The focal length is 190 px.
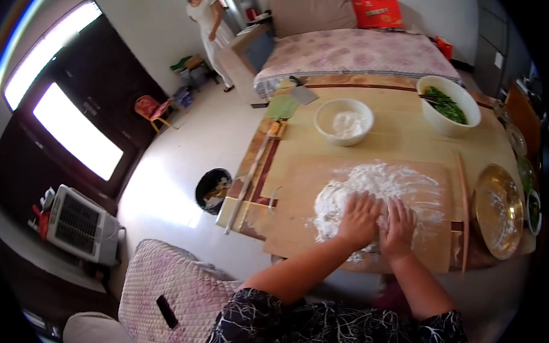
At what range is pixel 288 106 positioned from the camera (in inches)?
33.10

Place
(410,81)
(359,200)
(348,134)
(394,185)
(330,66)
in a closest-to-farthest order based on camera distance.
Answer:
1. (359,200)
2. (394,185)
3. (348,134)
4. (410,81)
5. (330,66)

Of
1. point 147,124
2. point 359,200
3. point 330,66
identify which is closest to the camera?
point 359,200

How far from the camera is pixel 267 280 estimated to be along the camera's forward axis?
0.283 meters

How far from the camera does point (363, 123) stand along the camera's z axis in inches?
23.23

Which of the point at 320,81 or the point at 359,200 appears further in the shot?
the point at 320,81

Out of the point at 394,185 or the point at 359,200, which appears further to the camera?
the point at 394,185

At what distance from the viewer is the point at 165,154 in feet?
6.117

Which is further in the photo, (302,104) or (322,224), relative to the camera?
(302,104)

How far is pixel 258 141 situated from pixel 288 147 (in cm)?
13.9

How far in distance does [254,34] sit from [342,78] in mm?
1026

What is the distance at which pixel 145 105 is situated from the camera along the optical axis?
1.958 m

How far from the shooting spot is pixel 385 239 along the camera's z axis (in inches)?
12.67

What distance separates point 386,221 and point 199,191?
39.71 inches

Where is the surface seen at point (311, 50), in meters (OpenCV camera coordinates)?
(0.305, -0.979, 1.250)

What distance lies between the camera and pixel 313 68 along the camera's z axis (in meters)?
1.128

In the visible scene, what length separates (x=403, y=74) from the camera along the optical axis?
84.8cm

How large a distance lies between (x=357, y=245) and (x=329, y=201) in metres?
0.148

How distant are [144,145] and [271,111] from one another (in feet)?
7.486

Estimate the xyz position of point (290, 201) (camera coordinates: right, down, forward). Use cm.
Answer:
(4.9, 9.2, 56.5)

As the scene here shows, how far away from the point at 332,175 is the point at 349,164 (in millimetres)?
70

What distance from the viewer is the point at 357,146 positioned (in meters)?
0.583

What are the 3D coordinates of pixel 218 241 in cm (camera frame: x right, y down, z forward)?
(-53.0, 66.8, 163.2)
